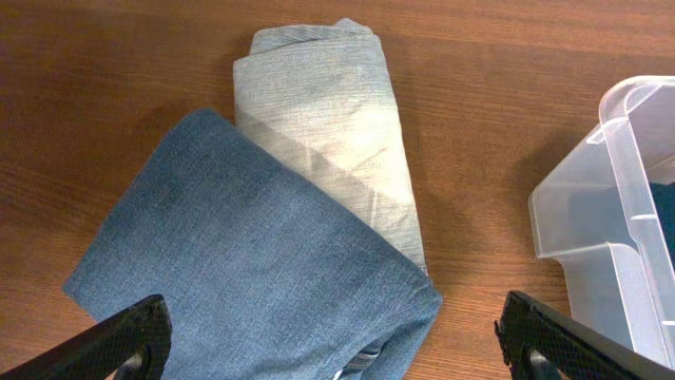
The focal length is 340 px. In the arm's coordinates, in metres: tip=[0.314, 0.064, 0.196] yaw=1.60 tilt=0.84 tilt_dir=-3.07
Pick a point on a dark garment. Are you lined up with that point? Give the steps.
Dark garment: pixel (291, 290)
Going straight down, the gripper lands at: (346, 321)
Offset right in the image ≈ -0.035 m
Offset up in the image ≈ 0.018 m
Image right, in the arm's axes = (cos(yaw), sin(yaw)) = (cos(1.60), sin(1.60)) = (-0.029, 1.000)
Image up, in the arm's axes = (-sin(yaw), cos(yaw)) = (-1.000, -0.029)
Move = offset right · image right + offset up · image up = -0.035 · (-0.029, 1.000) + 0.018 · (-1.000, -0.029) = (-0.017, -0.036) m
Goal = tip + move = (0.314, 0.064) + (-0.017, -0.036) = (0.297, 0.028) m
Length of the move = √((-0.017)² + (-0.036)²) = 0.040 m
Lined up (within 0.02 m)? 0.040 ≥ 0.02, so no
